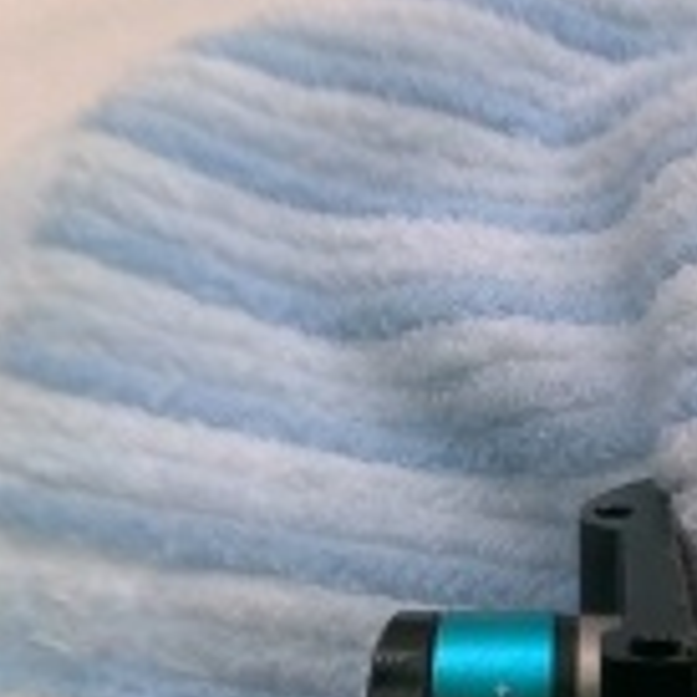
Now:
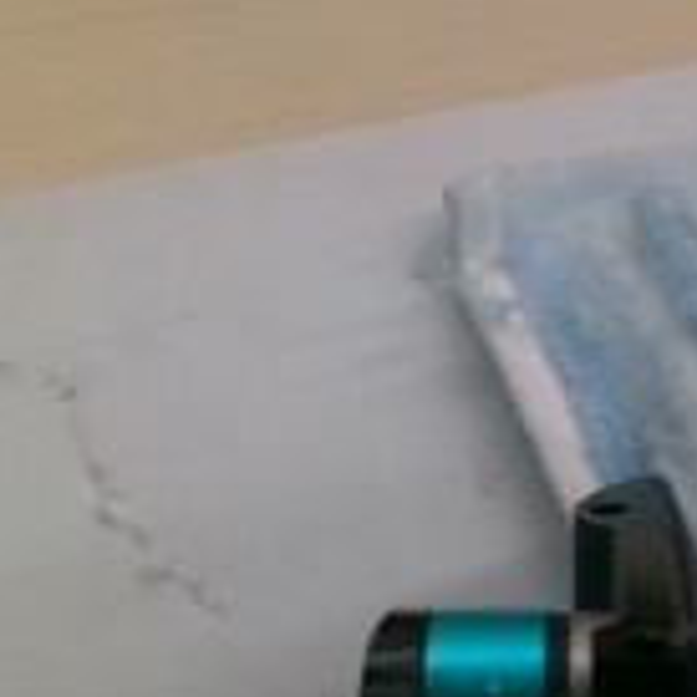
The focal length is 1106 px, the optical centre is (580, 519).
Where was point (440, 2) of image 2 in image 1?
out of view
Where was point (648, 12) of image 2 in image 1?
out of view
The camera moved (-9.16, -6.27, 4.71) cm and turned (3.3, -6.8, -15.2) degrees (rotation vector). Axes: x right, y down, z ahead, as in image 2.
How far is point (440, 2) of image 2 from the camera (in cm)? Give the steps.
Match in image 1: out of view, so can't triangulate
Depth ≈ 19.1 cm
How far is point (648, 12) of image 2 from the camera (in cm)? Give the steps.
Match in image 1: out of view, so can't triangulate
Depth ≈ 19.7 cm
